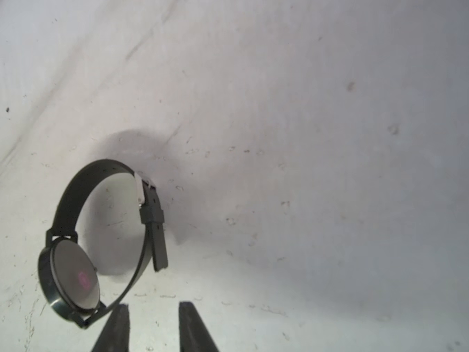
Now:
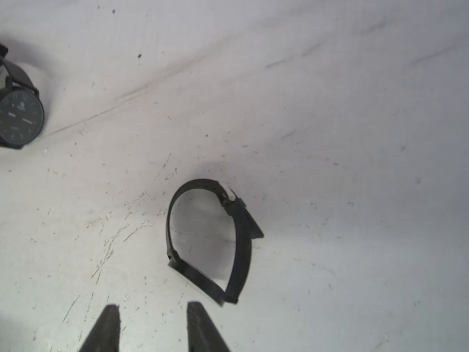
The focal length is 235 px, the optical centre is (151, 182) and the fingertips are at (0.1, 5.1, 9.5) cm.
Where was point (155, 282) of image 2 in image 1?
out of view
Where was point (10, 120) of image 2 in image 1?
out of view
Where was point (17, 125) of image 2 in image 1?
out of view
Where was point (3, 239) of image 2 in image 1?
out of view
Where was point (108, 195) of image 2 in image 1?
[17, 267]
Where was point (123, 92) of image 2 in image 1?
[4, 154]
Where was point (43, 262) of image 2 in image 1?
out of view
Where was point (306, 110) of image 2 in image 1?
[188, 91]
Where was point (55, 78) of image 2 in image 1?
out of view
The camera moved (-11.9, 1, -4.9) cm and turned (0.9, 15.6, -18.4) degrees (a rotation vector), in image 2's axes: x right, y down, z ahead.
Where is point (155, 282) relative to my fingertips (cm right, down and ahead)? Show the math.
Same point in image 1: out of view, so can't triangulate
Estimated depth ~ 17.5 cm
Right of the camera ~ 0.3 cm
Down from the camera ~ 7.0 cm
From the fingertips = (right, down, depth) - fingertips = (0.3, 7.0, 17.5) - (0.1, 5.1, 9.5) = (0.2, 1.9, 8.0) cm
Would closing now pinch that exact spot? no
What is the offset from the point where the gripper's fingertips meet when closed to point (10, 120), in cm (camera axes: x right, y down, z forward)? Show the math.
Same point in image 1: out of view, so can't triangulate
Estimated depth ~ 16.6 cm
Right of the camera ~ -9.9 cm
Down from the camera ~ -4.0 cm
From the fingertips = (right, down, depth) - fingertips = (-9.9, -4.0, 16.6) - (0.1, 5.1, 9.5) = (-10.0, -9.1, 7.1) cm
Would closing now pinch that exact spot? no
